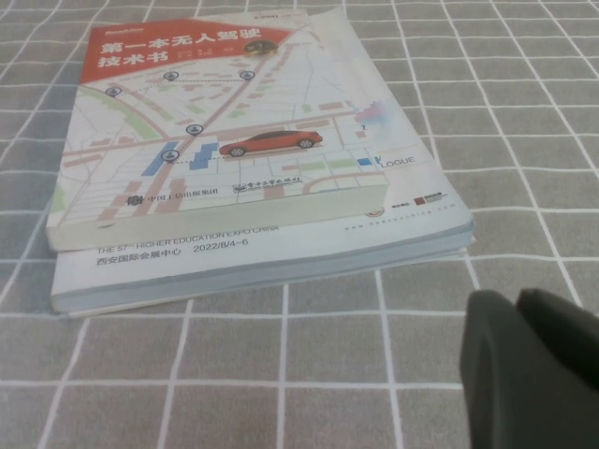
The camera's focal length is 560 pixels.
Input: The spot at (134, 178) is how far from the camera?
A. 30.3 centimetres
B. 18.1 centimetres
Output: A
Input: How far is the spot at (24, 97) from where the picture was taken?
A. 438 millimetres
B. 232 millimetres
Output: A
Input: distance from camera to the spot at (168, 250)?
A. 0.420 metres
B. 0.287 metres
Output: B
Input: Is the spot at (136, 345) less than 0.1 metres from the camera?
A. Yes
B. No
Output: B
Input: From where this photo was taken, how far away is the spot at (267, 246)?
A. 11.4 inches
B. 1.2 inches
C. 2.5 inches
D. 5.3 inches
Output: A
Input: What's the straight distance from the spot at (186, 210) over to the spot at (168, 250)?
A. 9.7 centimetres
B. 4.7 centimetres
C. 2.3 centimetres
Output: C
